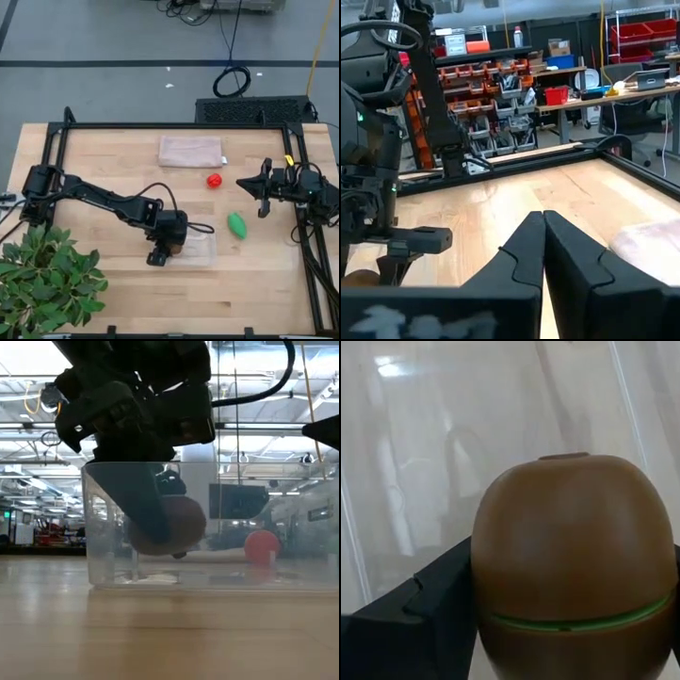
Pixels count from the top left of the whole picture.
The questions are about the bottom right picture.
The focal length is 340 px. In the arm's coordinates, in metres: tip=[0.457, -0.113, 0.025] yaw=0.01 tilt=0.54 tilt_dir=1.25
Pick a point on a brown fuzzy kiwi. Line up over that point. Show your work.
Brown fuzzy kiwi: at (570, 555)
Spot straight below the gripper: (573, 555)
Gap right in the image: about -0.013 m
Gap up in the image: about 0.001 m
Image right, in the arm's axes = (cos(yaw), sin(yaw)) = (cos(0.01), sin(0.01)) = (1.000, 0.010)
Image up, in the arm's axes = (-sin(yaw), cos(yaw)) = (-0.010, 1.000)
Move = gap right * image right + gap up * image up = -0.013 * (1.000, 0.010) + 0.001 * (-0.010, 1.000) = (-0.013, 0.001) m
Goal = tip + move = (0.457, -0.113) + (-0.013, 0.001) = (0.444, -0.112) m
Distance to move = sqrt((-0.013)^2 + 0.001^2) = 0.013 m
Lined up before the move (within 0.02 m)? 0.013 < 0.02, so yes
